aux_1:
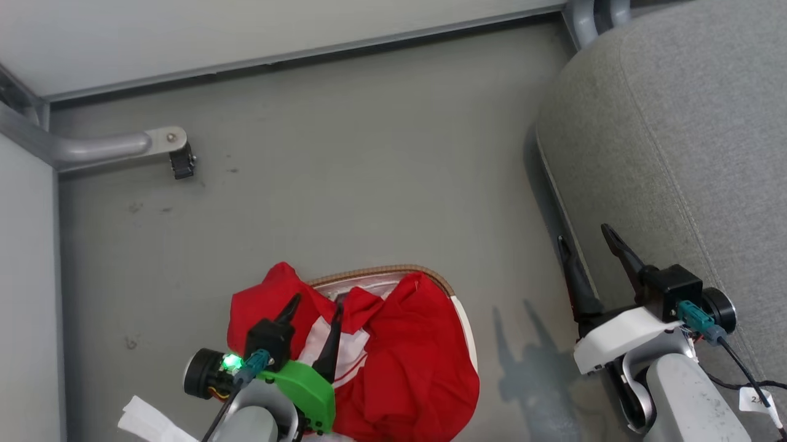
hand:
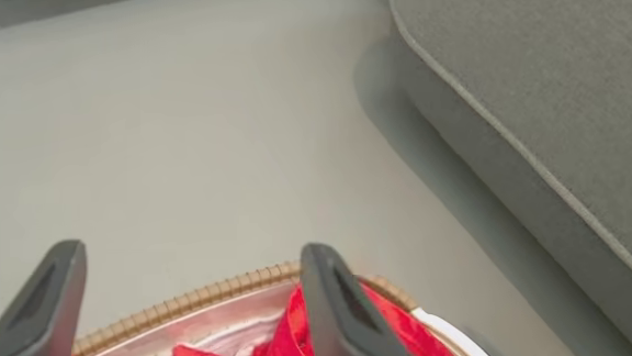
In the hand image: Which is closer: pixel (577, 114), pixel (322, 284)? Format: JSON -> {"value": "pixel (322, 284)"}
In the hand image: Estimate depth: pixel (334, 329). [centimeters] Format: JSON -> {"value_cm": 8.9}
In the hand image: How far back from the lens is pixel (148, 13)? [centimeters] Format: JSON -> {"value_cm": 65.7}
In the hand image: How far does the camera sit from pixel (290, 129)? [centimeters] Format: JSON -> {"value_cm": 60.4}
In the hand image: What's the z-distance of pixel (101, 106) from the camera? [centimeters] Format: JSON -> {"value_cm": 55.0}
